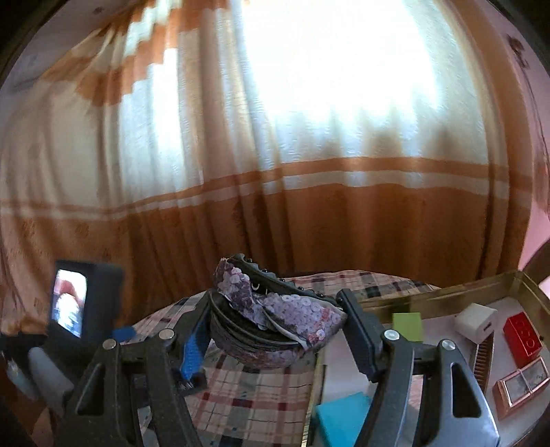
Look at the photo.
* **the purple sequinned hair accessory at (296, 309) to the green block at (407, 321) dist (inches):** 6
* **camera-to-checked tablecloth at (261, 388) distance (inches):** 7
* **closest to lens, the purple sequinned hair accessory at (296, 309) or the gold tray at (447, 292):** purple sequinned hair accessory
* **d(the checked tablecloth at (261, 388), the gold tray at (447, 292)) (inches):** 9
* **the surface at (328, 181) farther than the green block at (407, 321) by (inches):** 13
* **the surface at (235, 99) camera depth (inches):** 20
